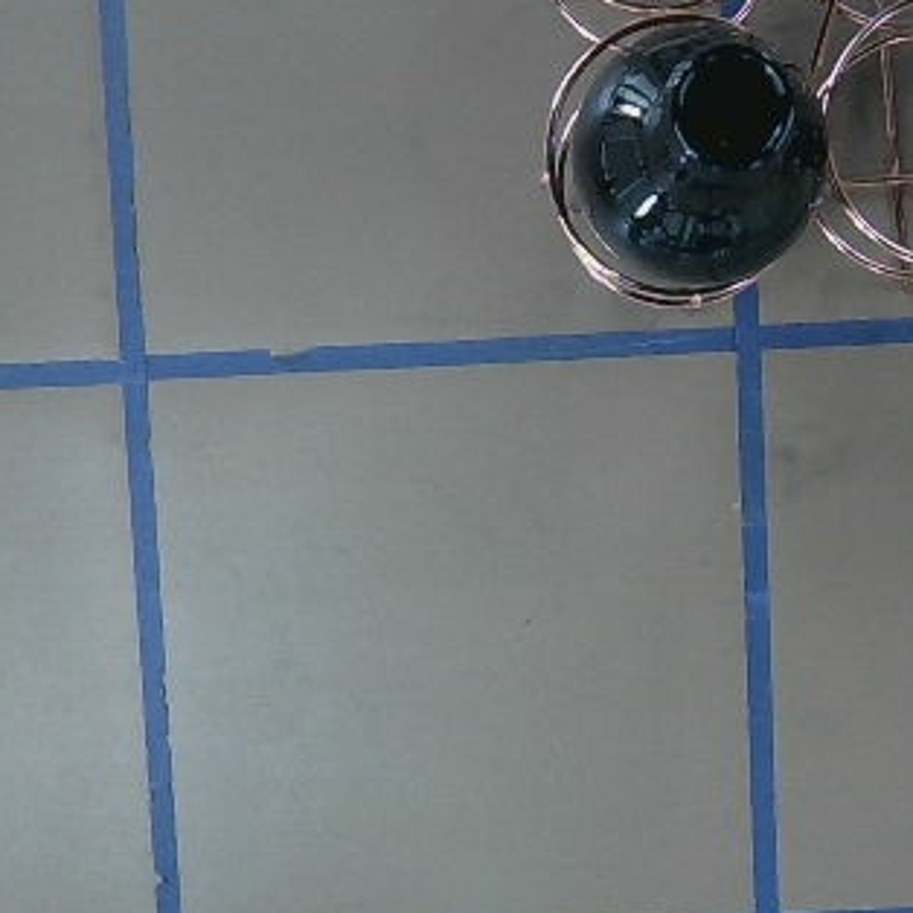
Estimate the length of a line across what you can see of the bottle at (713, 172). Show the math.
True size ≈ 6.9 cm
Edges: (592, 89), (798, 231)
Size in the image = sqrt((798 - 592)^2 + (231 - 89)^2) = 250 px
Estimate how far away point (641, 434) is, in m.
0.534
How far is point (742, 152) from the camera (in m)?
0.276
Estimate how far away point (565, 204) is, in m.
0.512
